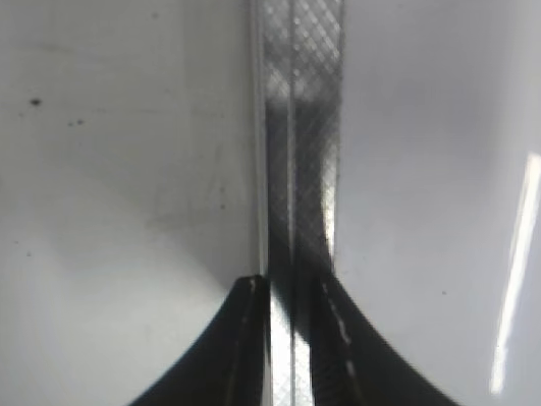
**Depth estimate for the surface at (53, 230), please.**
It's about 115 millimeters away.

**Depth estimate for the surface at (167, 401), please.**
It's about 71 millimeters away.

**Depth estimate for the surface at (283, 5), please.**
It's about 101 millimeters away.

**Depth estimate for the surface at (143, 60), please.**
It's about 101 millimeters away.

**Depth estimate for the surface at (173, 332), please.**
It's about 133 millimeters away.

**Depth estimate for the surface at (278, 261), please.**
It's about 121 millimeters away.

